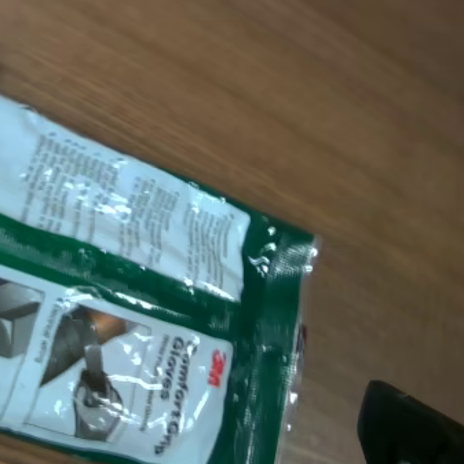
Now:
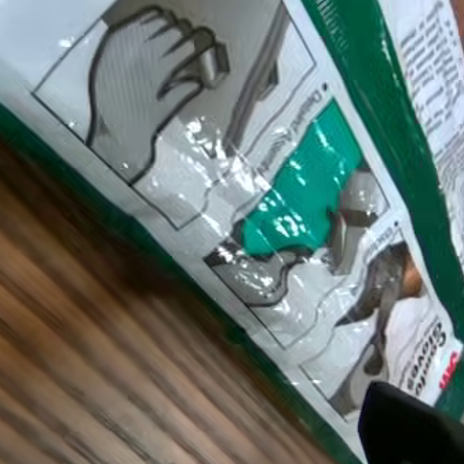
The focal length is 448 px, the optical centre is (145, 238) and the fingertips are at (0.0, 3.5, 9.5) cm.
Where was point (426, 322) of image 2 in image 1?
[154, 345]
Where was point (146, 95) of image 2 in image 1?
out of view
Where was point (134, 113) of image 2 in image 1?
out of view
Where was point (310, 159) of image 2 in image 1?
out of view
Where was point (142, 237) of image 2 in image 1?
out of view
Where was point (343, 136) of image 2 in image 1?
out of view
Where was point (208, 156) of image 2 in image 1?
out of view
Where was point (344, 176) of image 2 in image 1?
out of view
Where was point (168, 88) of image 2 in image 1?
out of view
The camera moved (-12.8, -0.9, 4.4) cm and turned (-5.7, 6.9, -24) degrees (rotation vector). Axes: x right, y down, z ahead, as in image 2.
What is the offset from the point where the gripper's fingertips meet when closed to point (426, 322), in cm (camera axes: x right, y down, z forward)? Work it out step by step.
Same point in image 1: (154, 345)
Lens distortion: small
Corrected for the turn = (154, 345) rotated by (5.7, -6.9, 24) degrees = (67, 284)
Disparity in x = 67 - 426 = -359 px
Pixels from centre = 67 - 145 = -78 px
Depth = (focal length × move right - pixels from centre × move ahead) / disparity = (448 × (-12.8) - (-78) × 4.4) / (-359) = (-5734.4 - (-343.2)) / (-359) = -5391.2 / (-359) = 15.0 cm
Right of the camera = (x - centre x) × depth / focal length = (426 - 145) × 15.0 / 448 = 9.4 cm
Down from the camera = (y - centre y) × depth / focal length = (322 - 238) × 15.0 / 448 = 2.8 cm
Offset = (right, down, depth) - fingertips = (9.4, 2.8, 15.0) - (0.0, 3.5, 9.5) = (9.4, -0.7, 5.5) cm
Between the fingers? no
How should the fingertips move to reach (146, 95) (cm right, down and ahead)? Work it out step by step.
Same point in image 1: out of view, so can't triangulate
Estimated depth ≈ 8.3 cm
Right of the camera = (x - centre x) × depth / focal length = (146 - 145) × 8.3 / 448 = 0.0 cm
Down from the camera = (y - centre y) × depth / focal length = (95 - 238) × 8.3 / 448 = -2.6 cm
Offset = (right, down, depth) - fingertips = (0.0, -2.6, 8.3) - (0.0, 3.5, 9.5) = (0.0, -6.1, -1.2) cm
Between the fingers? no
